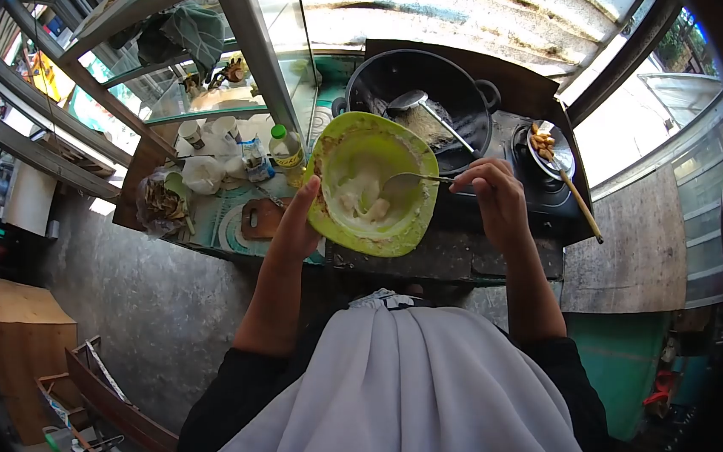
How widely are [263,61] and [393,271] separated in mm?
573

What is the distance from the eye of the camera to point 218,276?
4.723ft

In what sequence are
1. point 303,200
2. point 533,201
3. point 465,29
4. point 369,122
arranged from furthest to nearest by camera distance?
1. point 533,201
2. point 465,29
3. point 369,122
4. point 303,200

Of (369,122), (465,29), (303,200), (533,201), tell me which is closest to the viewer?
(303,200)

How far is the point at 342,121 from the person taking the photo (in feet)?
0.99

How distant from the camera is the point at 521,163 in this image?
2.303 ft

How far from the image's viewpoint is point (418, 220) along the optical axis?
33.9 cm

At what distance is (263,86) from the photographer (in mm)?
411

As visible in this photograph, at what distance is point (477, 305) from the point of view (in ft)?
4.87

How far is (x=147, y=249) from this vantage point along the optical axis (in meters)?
1.52

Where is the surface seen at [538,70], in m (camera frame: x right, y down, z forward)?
(0.633, -0.532, 0.635)

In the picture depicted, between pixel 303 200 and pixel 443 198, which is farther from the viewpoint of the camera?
pixel 443 198

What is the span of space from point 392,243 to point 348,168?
116 mm

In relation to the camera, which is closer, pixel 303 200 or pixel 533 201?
pixel 303 200

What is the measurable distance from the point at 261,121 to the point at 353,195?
1.979 feet

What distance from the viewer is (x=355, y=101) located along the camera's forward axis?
598 millimetres

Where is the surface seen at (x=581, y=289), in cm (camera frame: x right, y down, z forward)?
(168.2, 49.0, 141.5)

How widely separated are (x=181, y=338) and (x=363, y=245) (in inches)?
70.57

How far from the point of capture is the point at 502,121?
28.92 inches

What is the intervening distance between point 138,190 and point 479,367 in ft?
3.07

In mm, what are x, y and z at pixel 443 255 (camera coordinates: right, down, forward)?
(228, 82, 697)

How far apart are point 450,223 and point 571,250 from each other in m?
1.75
